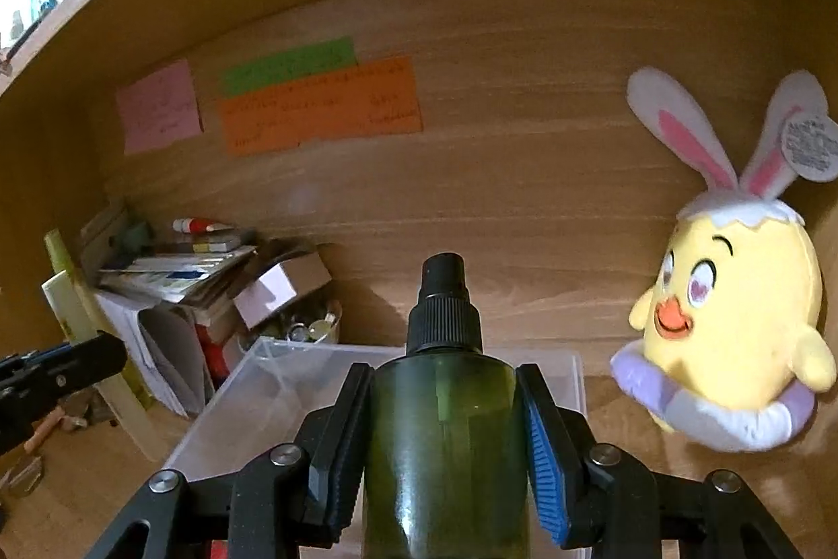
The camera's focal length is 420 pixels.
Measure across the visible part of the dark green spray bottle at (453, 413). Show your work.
Physical span ≈ 3.7 cm
Opposite edges: (371, 413), (522, 413)
Span in the image = 522 - 371 = 151 px
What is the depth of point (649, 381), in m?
0.237
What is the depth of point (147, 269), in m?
0.346
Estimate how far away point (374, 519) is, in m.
0.082
